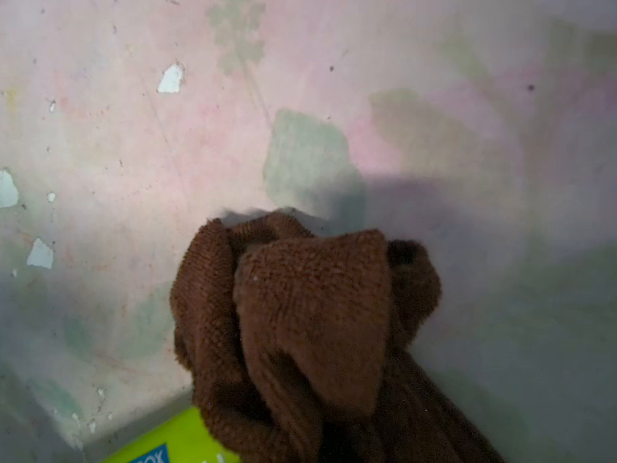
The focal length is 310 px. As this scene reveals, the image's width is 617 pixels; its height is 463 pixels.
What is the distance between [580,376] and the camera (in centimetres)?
9.0

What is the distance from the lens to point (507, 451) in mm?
94

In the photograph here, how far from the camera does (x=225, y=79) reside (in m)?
0.112

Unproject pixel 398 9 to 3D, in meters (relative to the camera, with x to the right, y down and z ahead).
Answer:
(0.027, -0.063, 0.099)

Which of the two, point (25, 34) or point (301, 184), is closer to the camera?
point (301, 184)

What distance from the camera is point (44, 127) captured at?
13.2 centimetres

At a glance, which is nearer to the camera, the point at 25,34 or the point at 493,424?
the point at 493,424

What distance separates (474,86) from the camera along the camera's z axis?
0.312ft

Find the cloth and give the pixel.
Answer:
[308, 319]

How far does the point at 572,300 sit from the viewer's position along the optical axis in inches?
3.56

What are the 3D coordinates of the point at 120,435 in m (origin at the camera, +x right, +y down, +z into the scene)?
(-0.080, 0.081, 0.124)

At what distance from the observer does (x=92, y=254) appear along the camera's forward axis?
4.98 inches

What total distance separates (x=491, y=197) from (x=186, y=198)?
0.333ft

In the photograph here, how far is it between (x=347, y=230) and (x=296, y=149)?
0.101 feet

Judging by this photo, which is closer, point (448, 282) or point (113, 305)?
point (448, 282)

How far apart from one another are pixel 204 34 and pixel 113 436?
0.157 metres

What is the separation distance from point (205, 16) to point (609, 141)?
13.1 centimetres

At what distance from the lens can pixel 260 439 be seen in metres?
0.065
